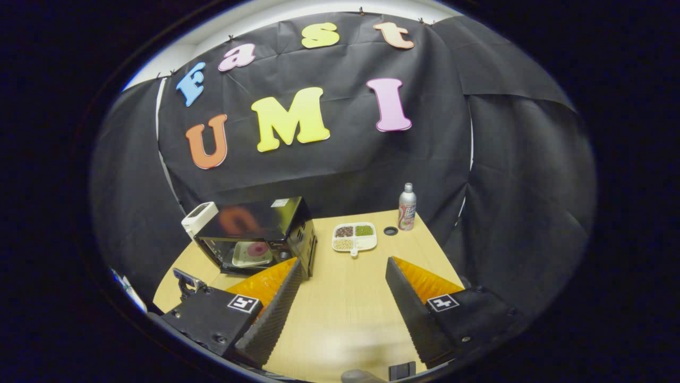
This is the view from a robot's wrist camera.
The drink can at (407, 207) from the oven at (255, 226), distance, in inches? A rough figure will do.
It's about 19 inches.
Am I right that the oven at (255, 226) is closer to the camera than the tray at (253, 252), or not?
Yes
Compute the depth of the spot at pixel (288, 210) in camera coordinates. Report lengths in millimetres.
Around 458 millimetres.
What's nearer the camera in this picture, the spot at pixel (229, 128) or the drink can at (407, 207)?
The drink can at (407, 207) sits closer.
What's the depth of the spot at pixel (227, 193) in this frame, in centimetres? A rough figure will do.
Approximately 80 centimetres.
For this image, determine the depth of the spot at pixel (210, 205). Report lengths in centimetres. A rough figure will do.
Roughly 67 centimetres.
